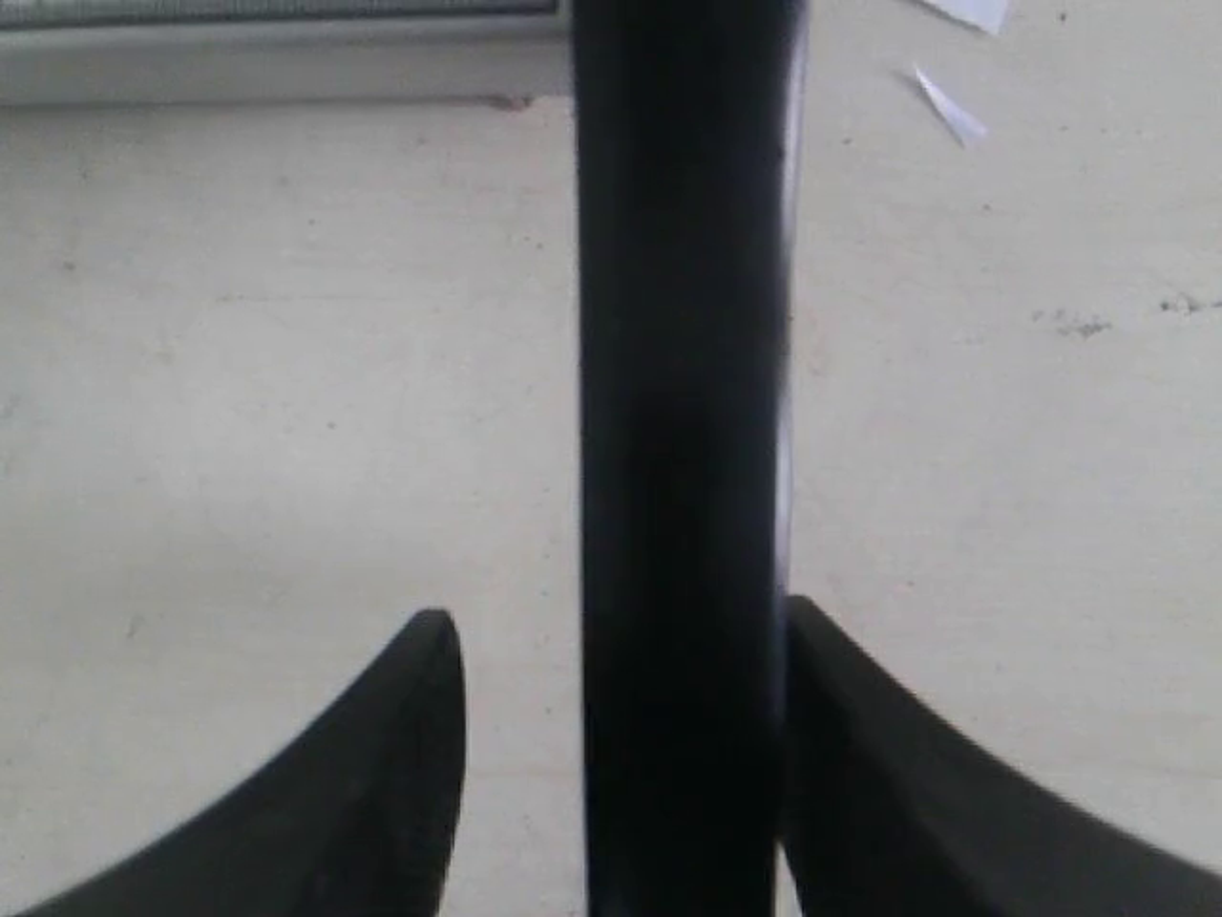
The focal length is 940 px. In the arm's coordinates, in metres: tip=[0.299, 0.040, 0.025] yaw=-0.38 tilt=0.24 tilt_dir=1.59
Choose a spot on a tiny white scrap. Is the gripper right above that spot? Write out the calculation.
Tiny white scrap: pixel (961, 123)
Where the gripper would land: (619, 682)
Gap right in the image ≈ 0.049 m
Gap up in the image ≈ 0.075 m
Image right, in the arm's axes = (cos(yaw), sin(yaw)) = (cos(-0.38), sin(-0.38)) = (0.929, -0.371)
Image up, in the arm's axes = (-sin(yaw), cos(yaw)) = (0.371, 0.929)
Move = gap right · image right + gap up · image up = 0.049 · (0.929, -0.371) + 0.075 · (0.371, 0.929) = (0.073, 0.051) m
New position = tip + move = (0.299, 0.040) + (0.073, 0.051) = (0.372, 0.091) m
Distance to move = √(0.073² + 0.051²) = 0.089 m
Lined up (within 0.02 m)? 0.089 ≥ 0.02, so no
